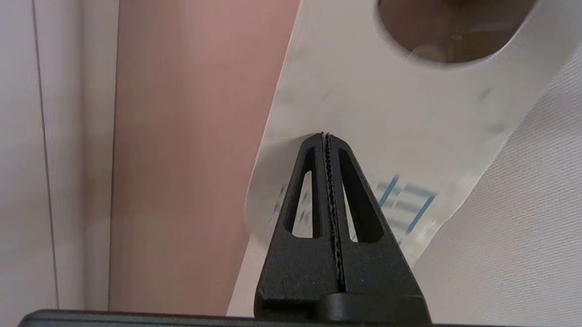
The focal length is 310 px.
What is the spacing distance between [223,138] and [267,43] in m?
0.124

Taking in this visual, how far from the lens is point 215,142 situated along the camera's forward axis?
37.5 centimetres

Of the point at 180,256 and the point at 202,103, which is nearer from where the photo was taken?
the point at 202,103

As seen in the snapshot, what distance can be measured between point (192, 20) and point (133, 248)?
0.431 metres

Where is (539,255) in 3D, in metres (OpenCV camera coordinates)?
(0.126, 0.047, 0.156)

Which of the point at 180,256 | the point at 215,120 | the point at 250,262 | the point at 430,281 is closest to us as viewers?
the point at 430,281

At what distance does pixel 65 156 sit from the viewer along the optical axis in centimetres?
41.2

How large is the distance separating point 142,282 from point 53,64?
41.1 cm

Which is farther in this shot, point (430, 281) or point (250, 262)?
point (250, 262)

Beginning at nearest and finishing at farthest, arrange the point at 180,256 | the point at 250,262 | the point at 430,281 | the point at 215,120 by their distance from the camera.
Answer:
the point at 430,281 < the point at 250,262 < the point at 215,120 < the point at 180,256

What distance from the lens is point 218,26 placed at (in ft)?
1.073

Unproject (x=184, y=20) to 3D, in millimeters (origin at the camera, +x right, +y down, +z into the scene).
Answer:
(-121, -162, 354)

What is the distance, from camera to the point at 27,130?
0.359 metres

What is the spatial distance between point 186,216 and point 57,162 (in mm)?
176

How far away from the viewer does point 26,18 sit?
31.8 centimetres

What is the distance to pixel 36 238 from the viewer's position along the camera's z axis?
42.1 cm

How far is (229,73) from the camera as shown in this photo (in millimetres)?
335

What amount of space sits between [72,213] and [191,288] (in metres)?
0.208

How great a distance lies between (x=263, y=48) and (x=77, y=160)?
33.1 cm

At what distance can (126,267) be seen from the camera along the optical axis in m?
0.614

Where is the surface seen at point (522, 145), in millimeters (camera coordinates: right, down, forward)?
(111, -9, 147)

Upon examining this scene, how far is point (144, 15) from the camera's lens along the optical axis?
0.390m

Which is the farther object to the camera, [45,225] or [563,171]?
[45,225]
